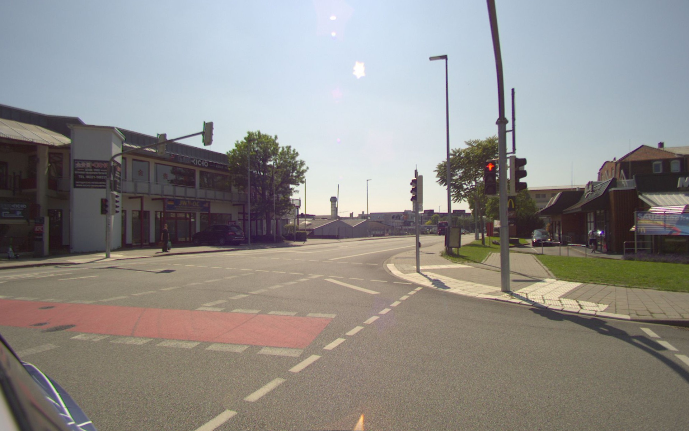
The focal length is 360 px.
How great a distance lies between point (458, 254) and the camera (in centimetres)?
1604

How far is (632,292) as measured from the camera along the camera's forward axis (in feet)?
25.0

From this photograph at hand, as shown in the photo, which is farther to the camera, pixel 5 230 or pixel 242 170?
pixel 242 170

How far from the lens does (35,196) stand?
2484 cm

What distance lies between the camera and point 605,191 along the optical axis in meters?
26.2

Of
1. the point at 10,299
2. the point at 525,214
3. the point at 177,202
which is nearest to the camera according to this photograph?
the point at 10,299

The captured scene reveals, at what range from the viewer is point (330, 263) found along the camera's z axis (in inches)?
571

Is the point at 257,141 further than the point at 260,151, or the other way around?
the point at 260,151

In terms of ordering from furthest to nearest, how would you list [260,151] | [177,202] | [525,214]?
[525,214] → [260,151] → [177,202]

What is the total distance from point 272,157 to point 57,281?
101 ft

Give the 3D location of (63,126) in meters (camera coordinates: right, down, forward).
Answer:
(-19.99, -6.19, 25.93)

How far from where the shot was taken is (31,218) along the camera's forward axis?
21378mm

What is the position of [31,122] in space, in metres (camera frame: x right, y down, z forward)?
(-21.14, -6.13, 24.61)

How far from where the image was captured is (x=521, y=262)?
13590 millimetres

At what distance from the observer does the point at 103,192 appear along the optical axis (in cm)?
2269

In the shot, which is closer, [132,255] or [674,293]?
[674,293]

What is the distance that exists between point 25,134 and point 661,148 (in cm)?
8451

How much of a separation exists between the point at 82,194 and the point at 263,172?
1763 centimetres

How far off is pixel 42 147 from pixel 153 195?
8.31 meters

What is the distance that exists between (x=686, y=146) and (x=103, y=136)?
86888mm

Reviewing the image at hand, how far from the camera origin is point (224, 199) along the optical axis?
114 ft

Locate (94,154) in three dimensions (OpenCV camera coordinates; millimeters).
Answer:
(-15413, -3661, 22608)

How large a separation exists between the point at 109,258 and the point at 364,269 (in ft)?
46.8
